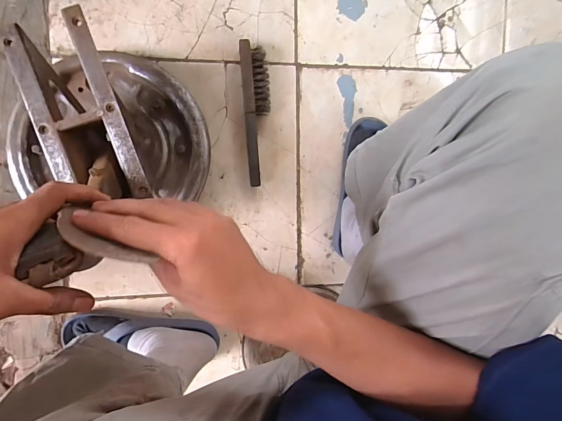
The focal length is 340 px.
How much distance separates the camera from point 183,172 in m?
0.56

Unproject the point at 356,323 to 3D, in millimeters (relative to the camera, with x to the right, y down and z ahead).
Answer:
(64, 96, 288)

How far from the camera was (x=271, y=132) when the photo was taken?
0.60 m

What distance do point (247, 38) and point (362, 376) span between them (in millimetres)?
533

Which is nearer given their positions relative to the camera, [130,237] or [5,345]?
[130,237]

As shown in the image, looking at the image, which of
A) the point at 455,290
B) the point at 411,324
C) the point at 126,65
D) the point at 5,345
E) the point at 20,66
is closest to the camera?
the point at 455,290

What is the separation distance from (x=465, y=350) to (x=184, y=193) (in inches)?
17.04

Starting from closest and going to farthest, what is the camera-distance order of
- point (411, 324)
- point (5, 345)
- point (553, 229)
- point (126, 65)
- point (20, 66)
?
point (553, 229) < point (411, 324) < point (20, 66) < point (126, 65) < point (5, 345)

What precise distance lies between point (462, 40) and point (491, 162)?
53.2 cm

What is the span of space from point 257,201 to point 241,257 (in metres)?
0.36

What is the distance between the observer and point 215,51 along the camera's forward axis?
577mm

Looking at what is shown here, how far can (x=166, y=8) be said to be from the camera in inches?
21.95

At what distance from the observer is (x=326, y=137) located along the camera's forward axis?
0.61 meters

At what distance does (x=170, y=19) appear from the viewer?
22.06 inches

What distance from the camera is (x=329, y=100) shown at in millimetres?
609

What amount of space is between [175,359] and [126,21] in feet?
1.76

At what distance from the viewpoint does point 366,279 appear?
35.4 cm

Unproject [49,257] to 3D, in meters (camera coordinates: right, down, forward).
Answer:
(-0.153, 0.031, 0.224)

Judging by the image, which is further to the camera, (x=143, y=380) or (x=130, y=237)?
(x=143, y=380)

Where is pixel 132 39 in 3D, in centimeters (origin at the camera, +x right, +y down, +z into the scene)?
(-24.5, -28.2, 56.1)

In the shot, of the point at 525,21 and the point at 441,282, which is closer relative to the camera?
the point at 441,282

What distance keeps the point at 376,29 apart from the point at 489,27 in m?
0.22

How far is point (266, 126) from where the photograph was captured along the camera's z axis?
1.953ft
